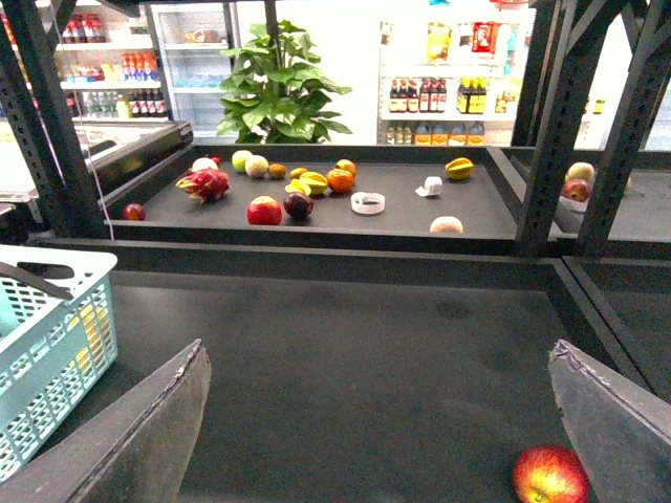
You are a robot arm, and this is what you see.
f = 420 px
depth of the basket at pixel column 53, row 346: 21.5 inches
pixel column 304, row 386 depth from viewpoint: 26.2 inches
direct distance pixel column 123, row 186–the basket at pixel column 53, row 346: 30.7 inches
3D dist pixel column 362, row 220 to pixel column 622, row 106: 24.9 inches
pixel column 184, row 219 vs pixel column 622, row 106 closest: pixel column 622, row 106
pixel column 123, row 186 camera depth: 47.6 inches
sensor-to-pixel column 193, row 416 distance: 3.5 inches
